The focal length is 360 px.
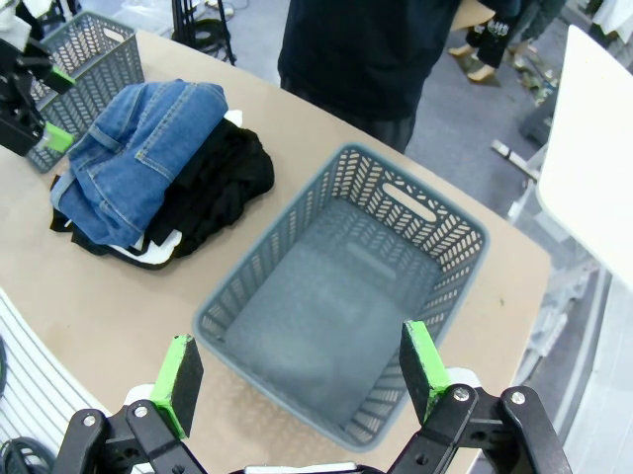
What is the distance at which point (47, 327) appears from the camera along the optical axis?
42.1 cm

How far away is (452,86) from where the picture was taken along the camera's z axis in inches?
77.71

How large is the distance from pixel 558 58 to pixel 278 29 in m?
2.489

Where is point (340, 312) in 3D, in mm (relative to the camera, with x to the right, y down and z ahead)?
(33, 89, 480)

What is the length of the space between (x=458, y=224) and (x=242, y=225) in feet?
0.982

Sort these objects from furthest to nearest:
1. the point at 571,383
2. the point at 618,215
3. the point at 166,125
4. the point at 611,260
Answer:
the point at 571,383, the point at 618,215, the point at 611,260, the point at 166,125

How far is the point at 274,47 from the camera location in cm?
190.4

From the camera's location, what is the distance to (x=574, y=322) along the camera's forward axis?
147.0 centimetres

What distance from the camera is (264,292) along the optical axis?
1.572 ft

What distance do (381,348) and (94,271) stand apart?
0.428 m

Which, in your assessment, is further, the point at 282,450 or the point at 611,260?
the point at 611,260

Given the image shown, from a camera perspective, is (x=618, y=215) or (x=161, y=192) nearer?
(x=161, y=192)

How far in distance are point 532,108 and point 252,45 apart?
74.07 inches

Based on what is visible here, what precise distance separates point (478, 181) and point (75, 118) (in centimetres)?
174.3

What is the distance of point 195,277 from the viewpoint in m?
0.481

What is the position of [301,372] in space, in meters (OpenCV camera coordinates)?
(-0.019, 0.163, 0.445)

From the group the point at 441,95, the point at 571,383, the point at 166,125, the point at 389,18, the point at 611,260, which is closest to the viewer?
the point at 166,125

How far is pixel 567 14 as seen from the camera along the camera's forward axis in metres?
3.019

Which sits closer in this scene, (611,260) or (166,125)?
(166,125)

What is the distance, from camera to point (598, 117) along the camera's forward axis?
78.8 cm

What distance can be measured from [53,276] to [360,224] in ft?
1.588

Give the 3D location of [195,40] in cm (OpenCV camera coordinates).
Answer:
(-70.7, -120.5, 178.9)

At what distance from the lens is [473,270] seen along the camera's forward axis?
0.391m
